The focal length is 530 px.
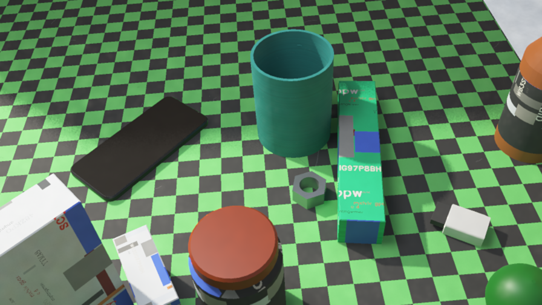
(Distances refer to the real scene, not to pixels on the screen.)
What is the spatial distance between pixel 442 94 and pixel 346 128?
0.519 feet

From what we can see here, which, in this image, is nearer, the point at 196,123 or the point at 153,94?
the point at 196,123

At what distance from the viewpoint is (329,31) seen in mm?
741

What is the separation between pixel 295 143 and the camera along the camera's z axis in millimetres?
570

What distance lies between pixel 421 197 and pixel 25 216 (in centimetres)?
37.2

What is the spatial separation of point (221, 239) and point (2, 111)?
0.422 m

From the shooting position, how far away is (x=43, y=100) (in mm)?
674

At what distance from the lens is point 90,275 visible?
1.242 ft

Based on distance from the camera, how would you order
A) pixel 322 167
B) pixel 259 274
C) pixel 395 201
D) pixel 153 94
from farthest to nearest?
pixel 153 94 > pixel 322 167 > pixel 395 201 > pixel 259 274

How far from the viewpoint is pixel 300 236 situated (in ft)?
1.699

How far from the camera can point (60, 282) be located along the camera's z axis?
14.16 inches

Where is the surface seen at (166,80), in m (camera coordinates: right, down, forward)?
(-0.135, -0.093, 0.689)

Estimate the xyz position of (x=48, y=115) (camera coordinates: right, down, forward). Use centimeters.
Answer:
(-27.2, -4.5, 65.4)

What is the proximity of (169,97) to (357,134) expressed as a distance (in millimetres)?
242

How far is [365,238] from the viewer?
1.646 ft

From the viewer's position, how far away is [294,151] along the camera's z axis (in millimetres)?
579

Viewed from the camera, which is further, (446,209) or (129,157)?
(129,157)
